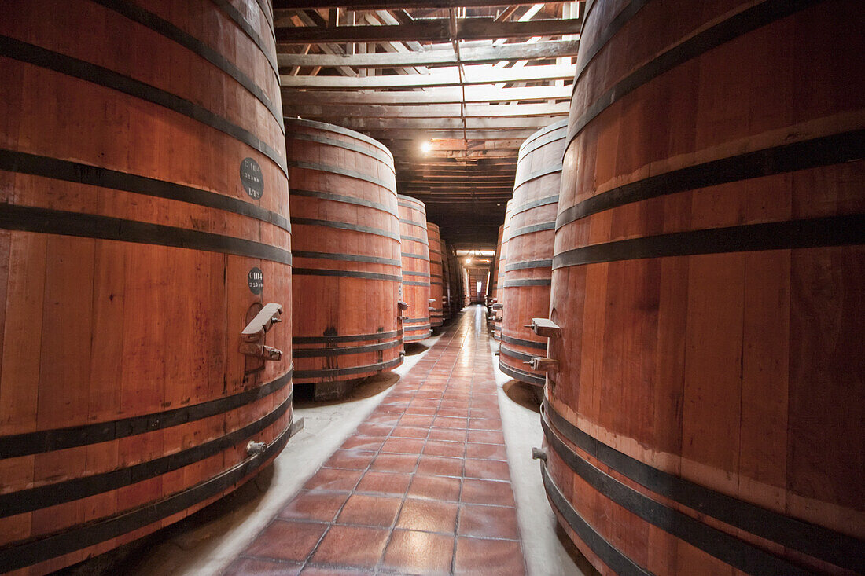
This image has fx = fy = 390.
Q1. Distance of the wooden wine barrel at (343, 256) from the lens? [feet] Leave out the unit.
A1. 13.7

Q2. I need the length of the wooden stave at (530, 251). [feet] Leave out the unit.
A2. 8.9

Q3. Range to the wooden ceiling beam at (428, 31)? [feet] Leave out the unit.
A3. 15.0

Q4. Before I go further, how long is the wooden wine barrel at (343, 256)? [feet] Leave out the unit.
A4. 9.3

